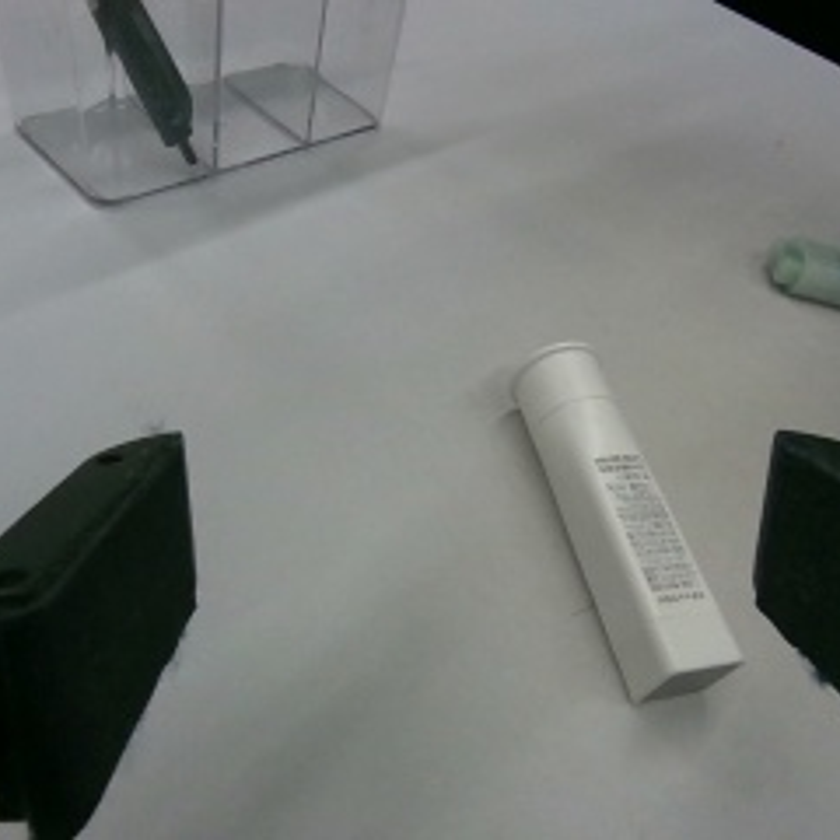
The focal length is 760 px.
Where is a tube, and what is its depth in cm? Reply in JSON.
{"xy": [624, 519], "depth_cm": 17.2}
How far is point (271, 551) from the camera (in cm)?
17.3
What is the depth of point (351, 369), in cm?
21.7
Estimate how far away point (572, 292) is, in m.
0.264
